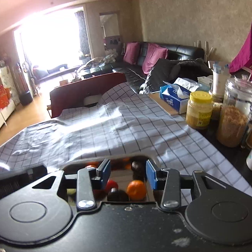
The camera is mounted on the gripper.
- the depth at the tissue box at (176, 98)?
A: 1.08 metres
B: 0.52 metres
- B
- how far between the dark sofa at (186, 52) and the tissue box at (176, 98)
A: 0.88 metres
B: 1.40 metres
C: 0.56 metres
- B
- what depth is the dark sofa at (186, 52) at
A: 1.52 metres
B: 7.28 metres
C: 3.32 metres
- A
